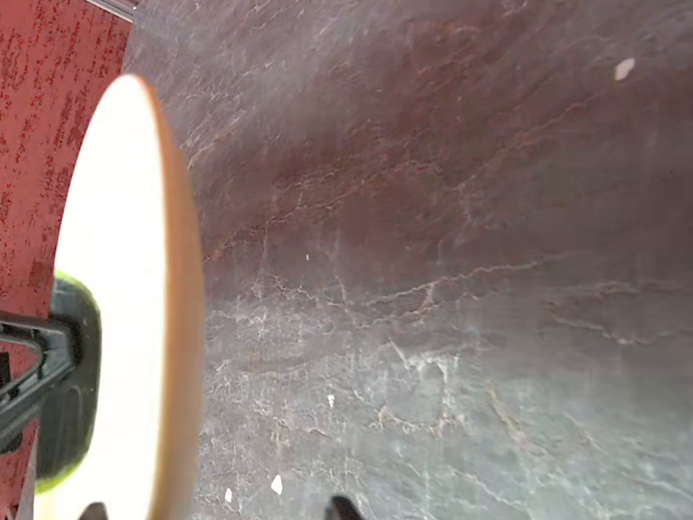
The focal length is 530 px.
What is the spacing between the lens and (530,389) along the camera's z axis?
0.22 meters

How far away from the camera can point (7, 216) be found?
0.65 metres

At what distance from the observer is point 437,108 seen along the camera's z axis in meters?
0.28

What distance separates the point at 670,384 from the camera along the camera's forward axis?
0.631 feet

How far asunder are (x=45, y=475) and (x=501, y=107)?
241 millimetres

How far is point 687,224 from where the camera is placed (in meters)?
0.20

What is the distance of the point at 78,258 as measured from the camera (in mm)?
202

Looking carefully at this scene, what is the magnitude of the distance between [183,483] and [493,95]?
22.3 cm

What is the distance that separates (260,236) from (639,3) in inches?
8.93

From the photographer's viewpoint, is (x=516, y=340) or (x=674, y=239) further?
(x=516, y=340)

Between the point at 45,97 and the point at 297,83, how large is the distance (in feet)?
1.72

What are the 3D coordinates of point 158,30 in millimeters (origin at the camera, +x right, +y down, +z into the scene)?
(-238, -276, 628)

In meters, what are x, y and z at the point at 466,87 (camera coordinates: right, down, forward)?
(0.053, -0.077, 0.268)

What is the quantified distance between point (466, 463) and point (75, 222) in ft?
0.60

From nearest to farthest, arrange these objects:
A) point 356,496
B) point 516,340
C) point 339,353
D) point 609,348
point 609,348, point 516,340, point 356,496, point 339,353

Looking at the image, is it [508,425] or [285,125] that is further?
[285,125]

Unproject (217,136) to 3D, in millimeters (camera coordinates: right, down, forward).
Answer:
(-113, -101, 445)

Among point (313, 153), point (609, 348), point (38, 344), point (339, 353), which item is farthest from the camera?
point (313, 153)

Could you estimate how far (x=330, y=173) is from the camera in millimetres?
325

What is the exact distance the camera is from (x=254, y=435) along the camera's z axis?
32.3cm

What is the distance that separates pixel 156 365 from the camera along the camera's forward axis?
7.9cm

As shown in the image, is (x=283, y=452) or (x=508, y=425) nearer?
(x=508, y=425)

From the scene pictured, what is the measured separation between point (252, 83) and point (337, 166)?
0.472 feet
